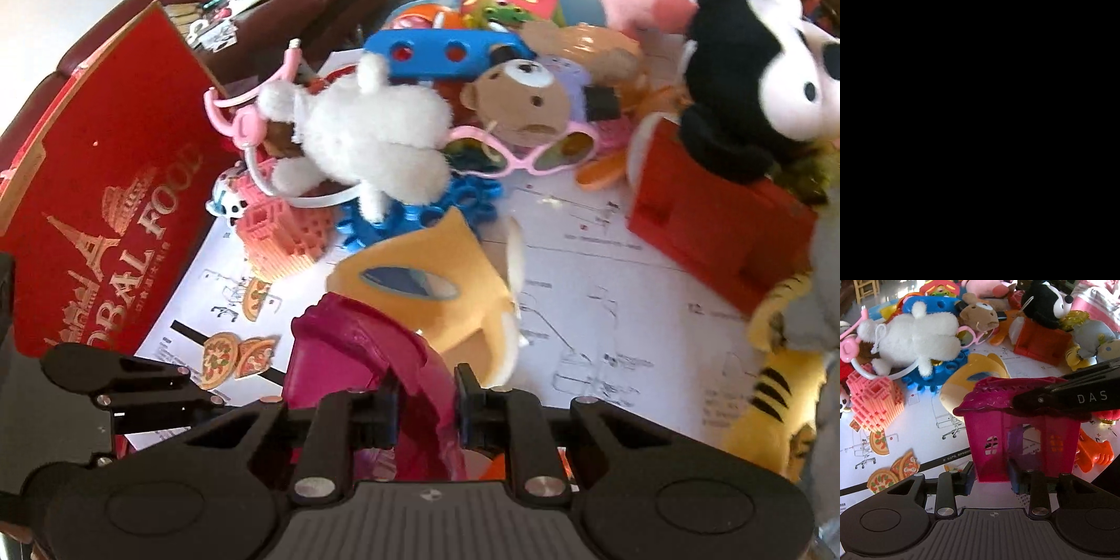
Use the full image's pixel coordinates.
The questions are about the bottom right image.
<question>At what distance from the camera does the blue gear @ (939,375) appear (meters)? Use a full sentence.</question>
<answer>Looking through the camera, the blue gear @ (939,375) is about 0.241 metres away.</answer>
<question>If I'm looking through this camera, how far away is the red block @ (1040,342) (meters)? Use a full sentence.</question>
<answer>The z-distance from the camera to the red block @ (1040,342) is 0.263 metres.</answer>
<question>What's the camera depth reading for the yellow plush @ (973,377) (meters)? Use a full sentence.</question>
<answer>The estimated depth of the yellow plush @ (973,377) from the camera is 0.183 metres.</answer>
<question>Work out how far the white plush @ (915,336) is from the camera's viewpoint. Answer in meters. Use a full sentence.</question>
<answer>In this image, the depth of the white plush @ (915,336) is roughly 0.184 metres.</answer>
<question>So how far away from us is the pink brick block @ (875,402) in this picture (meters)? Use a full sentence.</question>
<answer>The distance between the lens and the pink brick block @ (875,402) is 0.158 metres.</answer>
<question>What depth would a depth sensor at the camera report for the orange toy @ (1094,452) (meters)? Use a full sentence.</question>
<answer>Measured from the camera, the orange toy @ (1094,452) is 0.171 metres away.</answer>
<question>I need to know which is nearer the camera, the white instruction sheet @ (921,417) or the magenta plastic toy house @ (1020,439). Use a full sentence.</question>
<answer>Of the white instruction sheet @ (921,417) and the magenta plastic toy house @ (1020,439), nearest the camera position is the magenta plastic toy house.</answer>
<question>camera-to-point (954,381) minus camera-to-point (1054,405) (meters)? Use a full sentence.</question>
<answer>From the camera, point (954,381) is more distant than point (1054,405) by 0.068 metres.</answer>
